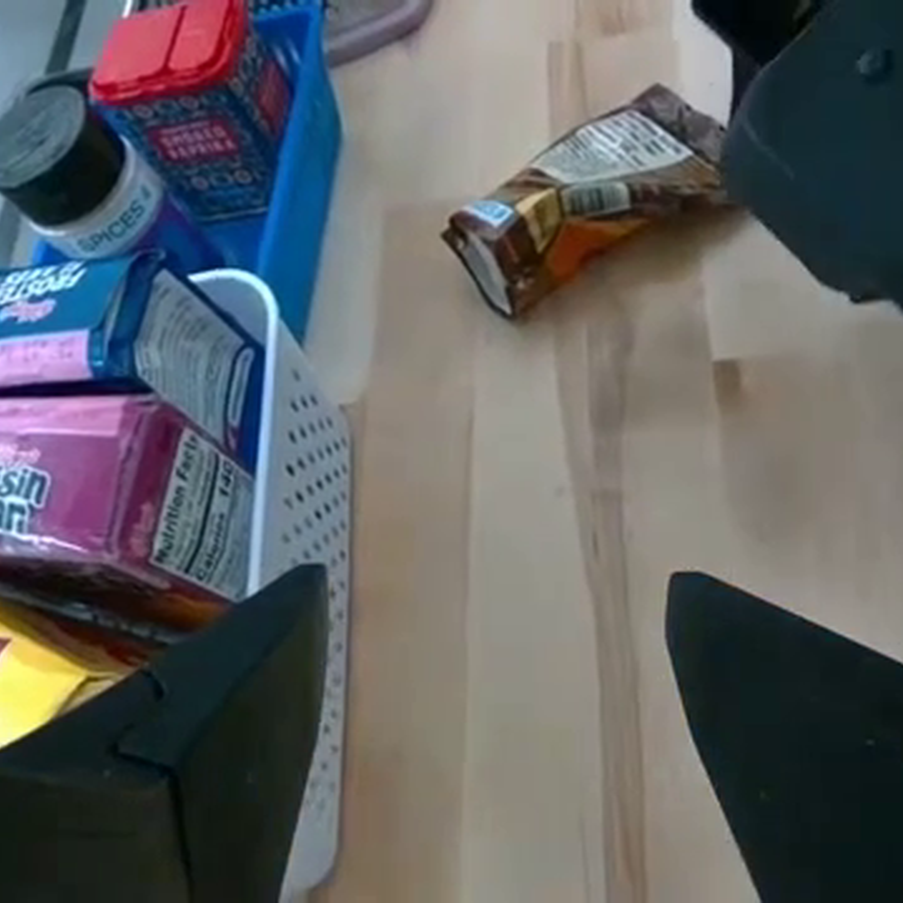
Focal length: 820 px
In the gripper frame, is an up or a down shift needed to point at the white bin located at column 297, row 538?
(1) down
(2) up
(1)

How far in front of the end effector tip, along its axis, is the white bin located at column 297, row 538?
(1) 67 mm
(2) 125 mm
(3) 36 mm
(2)

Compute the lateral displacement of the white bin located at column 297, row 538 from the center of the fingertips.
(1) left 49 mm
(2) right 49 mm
(1)

